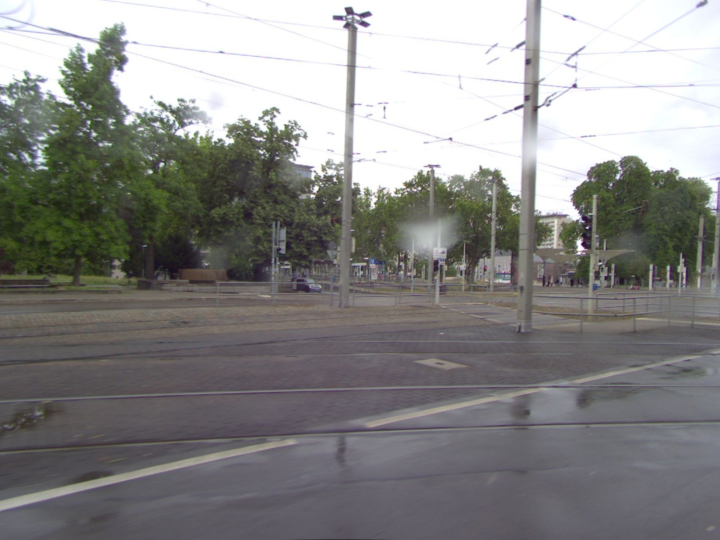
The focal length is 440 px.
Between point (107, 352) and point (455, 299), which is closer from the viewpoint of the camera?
point (107, 352)

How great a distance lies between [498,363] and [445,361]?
860 millimetres

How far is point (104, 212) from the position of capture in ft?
76.7

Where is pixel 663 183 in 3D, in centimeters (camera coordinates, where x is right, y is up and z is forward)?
(5095, 1401, 7664)

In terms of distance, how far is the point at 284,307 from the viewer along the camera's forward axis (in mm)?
16509

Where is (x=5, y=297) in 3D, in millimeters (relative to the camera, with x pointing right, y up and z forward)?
(-13782, -1021, 16679)

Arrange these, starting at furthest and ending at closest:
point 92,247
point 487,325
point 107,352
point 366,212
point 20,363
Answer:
1. point 366,212
2. point 92,247
3. point 487,325
4. point 107,352
5. point 20,363

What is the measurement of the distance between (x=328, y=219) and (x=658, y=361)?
98.1 feet

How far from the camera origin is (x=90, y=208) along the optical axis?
81.0 feet

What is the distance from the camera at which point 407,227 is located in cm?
5768

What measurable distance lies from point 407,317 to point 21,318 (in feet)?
36.9

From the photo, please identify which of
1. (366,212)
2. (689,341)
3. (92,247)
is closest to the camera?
(689,341)

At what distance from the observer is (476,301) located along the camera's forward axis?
882 inches

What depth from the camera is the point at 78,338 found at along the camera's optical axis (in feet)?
31.2

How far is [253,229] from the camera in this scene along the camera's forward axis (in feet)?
104

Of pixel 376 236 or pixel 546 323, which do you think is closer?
pixel 546 323

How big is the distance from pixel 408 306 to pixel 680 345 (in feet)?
34.2

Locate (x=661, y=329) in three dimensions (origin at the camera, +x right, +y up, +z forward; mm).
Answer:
(8183, -1549, 12357)

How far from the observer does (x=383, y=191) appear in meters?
74.1

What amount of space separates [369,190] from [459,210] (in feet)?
90.7

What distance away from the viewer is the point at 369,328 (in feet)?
37.3

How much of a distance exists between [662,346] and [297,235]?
1044 inches
